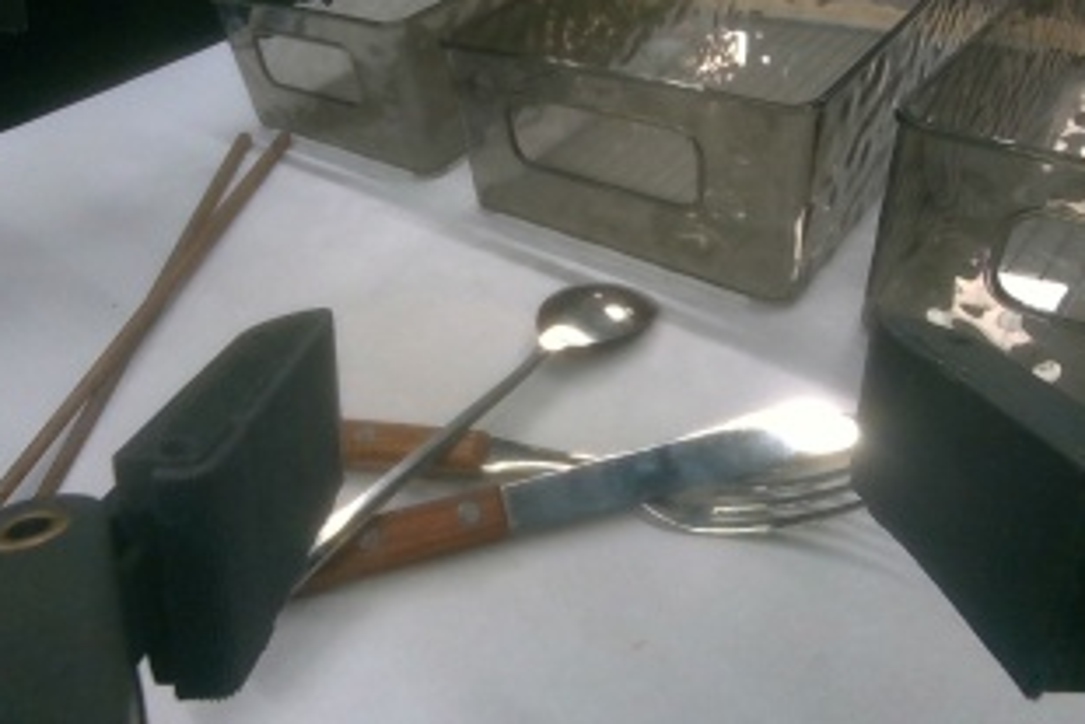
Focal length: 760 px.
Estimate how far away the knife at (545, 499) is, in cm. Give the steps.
Physical size ≈ 12.9 cm
Edges: (333, 556), (780, 437)
Size in pixels = √((780 - 333)² + (556 - 437)²) = 463 px
Depth = focal length · physical size / size in pixels = 760 · 12.9 / 463 = 21.2 cm
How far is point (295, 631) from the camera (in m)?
0.195
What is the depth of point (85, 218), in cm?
38.5
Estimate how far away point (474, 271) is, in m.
0.308
